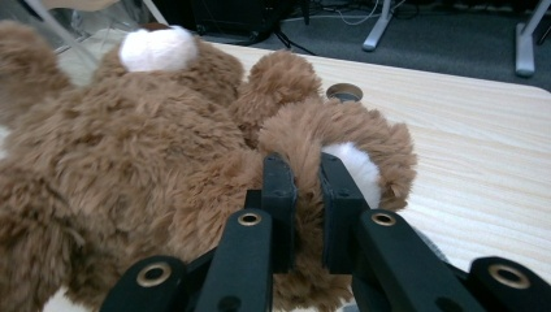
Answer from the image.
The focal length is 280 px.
### Please estimate how far the spot at (213,208) lies from the spot at (182,21).
[1] 0.957 meters
[2] 1.846 meters
[2] 1.846 meters

### does the spot at (213,208) sit closer to the lens than the spot at (182,21) does
[1] No
[2] Yes
[2] Yes

### Let me know the depth of the spot at (315,21).
[1] 1.945 meters
[2] 1.082 meters
[1] 1.945 meters

